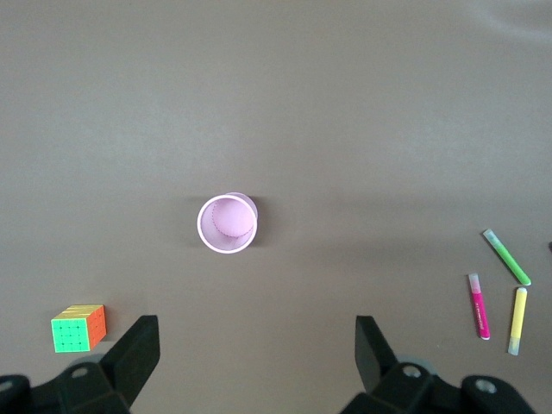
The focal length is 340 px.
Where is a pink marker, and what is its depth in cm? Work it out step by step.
Location: (478, 307)
Endpoints: (472, 273), (485, 339)
Size in the image = √((485 - 472)² + (339 - 273)²) = 67 px
True size ≈ 13.2 cm
Distance from the camera = focal length · true size / size in the image = 340 · 13.2 / 67 = 67.0 cm
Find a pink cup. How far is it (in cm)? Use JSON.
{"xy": [227, 223], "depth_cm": 59.5}
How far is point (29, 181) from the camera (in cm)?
58.6
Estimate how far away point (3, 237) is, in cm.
59.8
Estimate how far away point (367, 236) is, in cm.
61.1
